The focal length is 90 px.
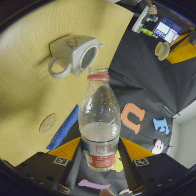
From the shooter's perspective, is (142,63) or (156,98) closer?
(142,63)

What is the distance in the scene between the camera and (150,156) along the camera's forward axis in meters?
0.06

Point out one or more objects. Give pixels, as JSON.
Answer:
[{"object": "wooden table", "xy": [17, 89]}, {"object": "blue cloth", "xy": [63, 128]}]

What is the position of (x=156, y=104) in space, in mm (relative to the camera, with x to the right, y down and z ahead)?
(912, 113, 1134)

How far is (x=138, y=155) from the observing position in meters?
0.07

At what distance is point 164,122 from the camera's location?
41.72 inches

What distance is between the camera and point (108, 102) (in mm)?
102

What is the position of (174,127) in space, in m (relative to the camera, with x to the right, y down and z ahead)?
(1.507, 0.653, 1.136)

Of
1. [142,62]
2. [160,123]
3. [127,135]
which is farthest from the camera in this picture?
[160,123]

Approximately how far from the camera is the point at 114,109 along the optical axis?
103mm

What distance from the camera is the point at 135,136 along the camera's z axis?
773mm

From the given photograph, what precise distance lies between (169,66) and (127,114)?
96.9cm

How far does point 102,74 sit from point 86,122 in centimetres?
7.0

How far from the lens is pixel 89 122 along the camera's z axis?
101 millimetres

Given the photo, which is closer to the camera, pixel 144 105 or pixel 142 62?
pixel 142 62

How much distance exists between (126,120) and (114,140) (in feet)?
2.60

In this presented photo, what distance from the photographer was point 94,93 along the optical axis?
0.343 ft

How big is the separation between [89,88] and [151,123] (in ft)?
3.76
